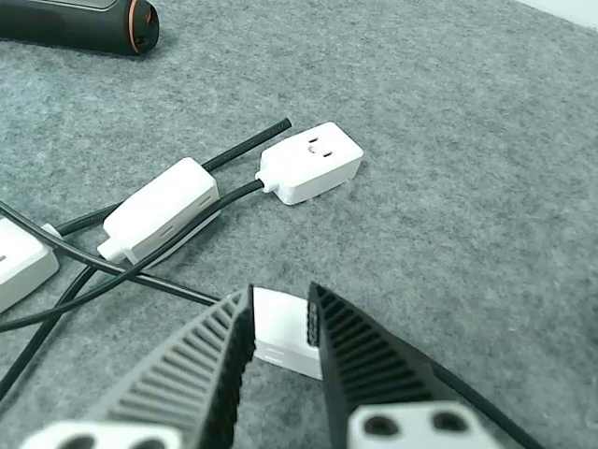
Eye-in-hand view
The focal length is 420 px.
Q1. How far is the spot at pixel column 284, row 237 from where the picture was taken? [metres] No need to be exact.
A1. 0.21

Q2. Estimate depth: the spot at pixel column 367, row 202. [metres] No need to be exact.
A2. 0.22

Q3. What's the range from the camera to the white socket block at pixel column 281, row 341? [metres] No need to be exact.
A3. 0.15

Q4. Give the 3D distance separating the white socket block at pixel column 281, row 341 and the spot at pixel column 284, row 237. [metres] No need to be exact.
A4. 0.07

